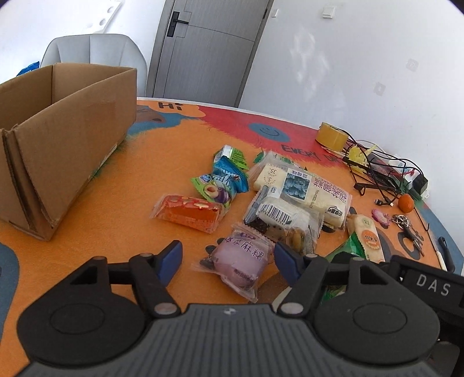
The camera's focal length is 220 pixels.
The distance of the brown cardboard box near (65, 115) from the red snack near (197, 214) is about 5.1 inches.
The width across the red snack near (197, 214) works out to 0.9 inches.
Tip to tip, the red snack near (197, 214) measures about 2.1 inches.
The camera sees the brown cardboard box near (65, 115) at a depth of 4.3 inches.
